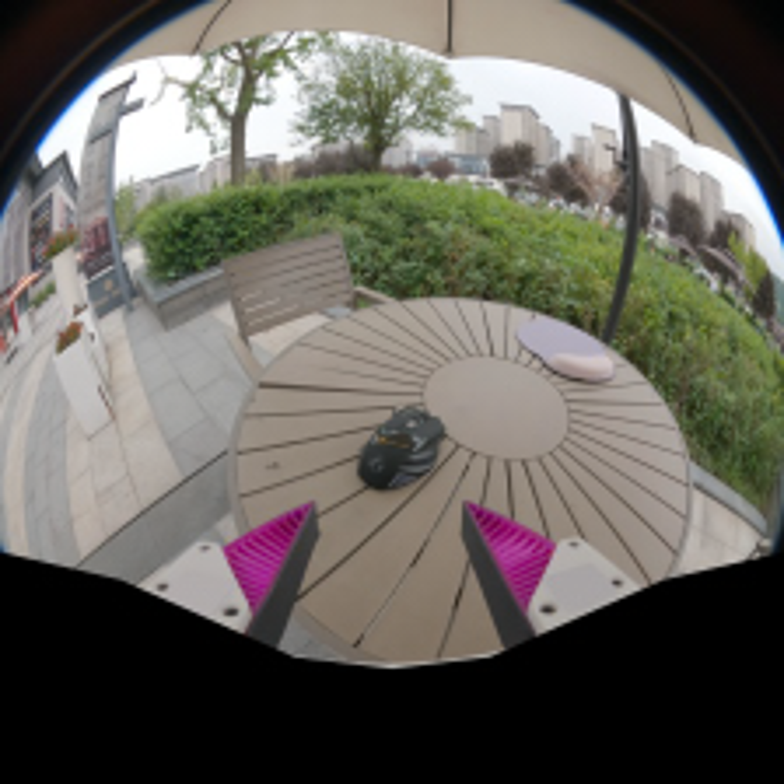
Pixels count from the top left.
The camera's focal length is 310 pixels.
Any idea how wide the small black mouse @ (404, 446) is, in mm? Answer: 70 millimeters or so.
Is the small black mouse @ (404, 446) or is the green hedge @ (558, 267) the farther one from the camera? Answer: The green hedge is further.
